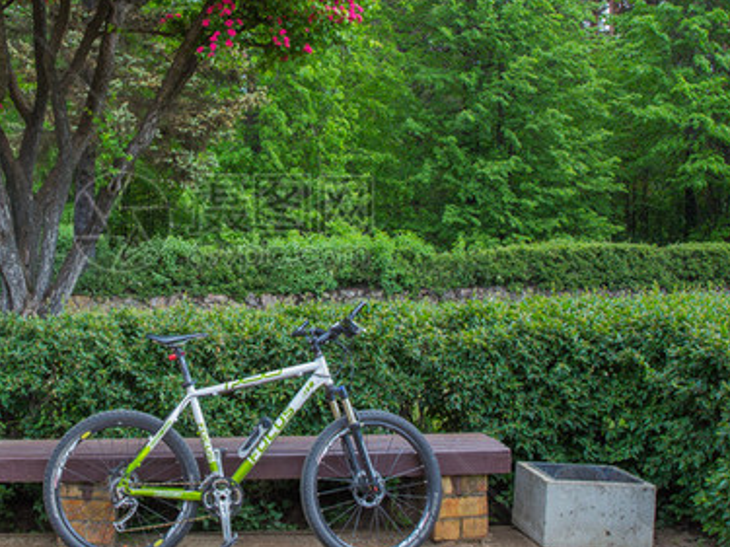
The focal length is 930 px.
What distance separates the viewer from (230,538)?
420 centimetres

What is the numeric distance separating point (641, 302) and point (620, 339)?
48cm

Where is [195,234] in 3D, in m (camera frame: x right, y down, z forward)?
(-3.66, -0.84, 19.80)

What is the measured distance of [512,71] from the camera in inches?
877

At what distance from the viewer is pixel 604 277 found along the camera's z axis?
797 inches

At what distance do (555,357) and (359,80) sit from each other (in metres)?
19.3

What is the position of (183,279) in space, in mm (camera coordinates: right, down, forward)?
(-3452, 110, 17475)

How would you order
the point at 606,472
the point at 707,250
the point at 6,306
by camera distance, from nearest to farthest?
the point at 606,472 → the point at 6,306 → the point at 707,250

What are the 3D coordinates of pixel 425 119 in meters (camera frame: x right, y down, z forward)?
(1.41, -3.76, 23.02)

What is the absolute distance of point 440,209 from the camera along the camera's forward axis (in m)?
24.4

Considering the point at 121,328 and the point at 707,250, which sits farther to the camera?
the point at 707,250

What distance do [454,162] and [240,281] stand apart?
7563 millimetres

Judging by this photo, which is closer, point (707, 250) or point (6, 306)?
point (6, 306)

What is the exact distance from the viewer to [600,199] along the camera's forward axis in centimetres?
2648

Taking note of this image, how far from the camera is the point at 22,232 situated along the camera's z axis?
773 cm

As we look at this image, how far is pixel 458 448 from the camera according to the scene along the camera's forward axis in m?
4.63

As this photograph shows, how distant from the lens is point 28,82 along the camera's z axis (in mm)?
14154

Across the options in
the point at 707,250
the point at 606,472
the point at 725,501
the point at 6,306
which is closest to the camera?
the point at 725,501

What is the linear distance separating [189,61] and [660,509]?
5.25m

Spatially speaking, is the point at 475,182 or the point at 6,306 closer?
the point at 6,306

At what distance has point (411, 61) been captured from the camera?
23.3m

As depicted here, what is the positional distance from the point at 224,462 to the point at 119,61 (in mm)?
12943

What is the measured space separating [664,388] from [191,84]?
13.4m
